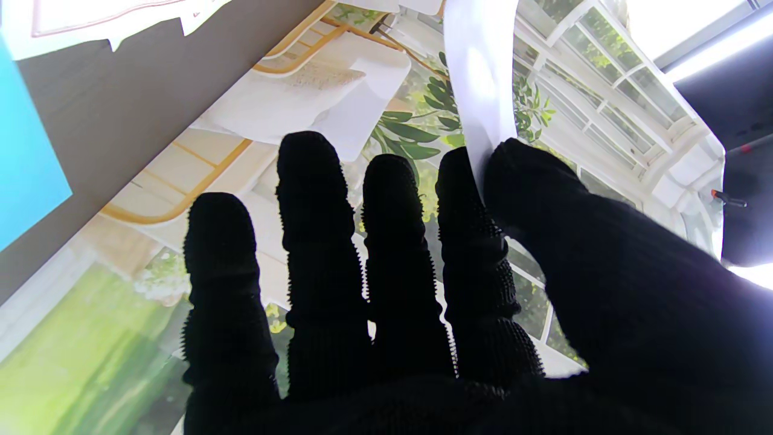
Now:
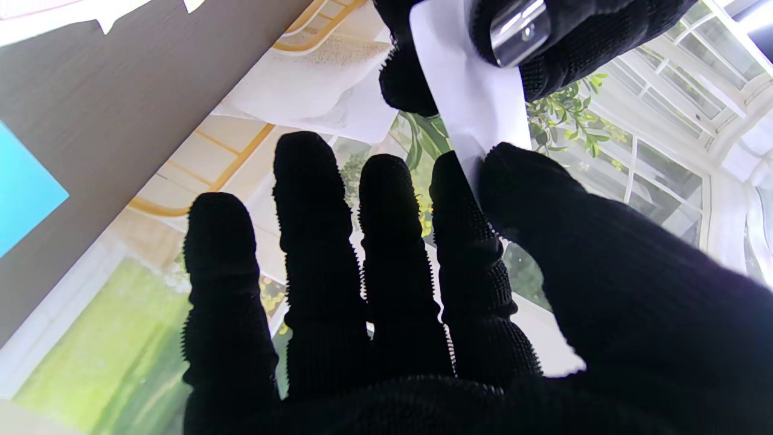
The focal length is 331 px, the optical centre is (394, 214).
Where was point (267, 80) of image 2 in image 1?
[246, 98]
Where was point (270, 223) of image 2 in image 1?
hidden
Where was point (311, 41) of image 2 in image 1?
[291, 66]
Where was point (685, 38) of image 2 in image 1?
[621, 83]
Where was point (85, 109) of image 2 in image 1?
[79, 116]
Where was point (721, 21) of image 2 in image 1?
[650, 70]
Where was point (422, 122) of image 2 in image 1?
[391, 144]
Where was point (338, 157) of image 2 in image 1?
hidden
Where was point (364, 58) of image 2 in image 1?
[340, 84]
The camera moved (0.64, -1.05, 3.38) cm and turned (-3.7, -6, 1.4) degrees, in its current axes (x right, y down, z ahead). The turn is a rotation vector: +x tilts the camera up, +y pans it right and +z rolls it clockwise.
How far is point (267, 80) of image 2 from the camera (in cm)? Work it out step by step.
In image 1: (246, 98)
Lens distortion: small
Without the rotation = (246, 98) rotated by (3.7, 6, -1.4) degrees = (280, 82)
Disparity in x = 280 - 267 = 13 px
Pixels from centre = 280 - 394 = -114 px
Depth = (focal length * move right - pixels from centre * move ahead) / disparity = (331 * 0.64 - (-114) * 3.38) / 13 = (211.84 - (-385.32)) / 13 = 597.16 / 13 = 45.9 cm
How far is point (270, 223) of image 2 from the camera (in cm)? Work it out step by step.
In image 1: hidden, so can't triangulate
Estimated depth: about 41.6 cm
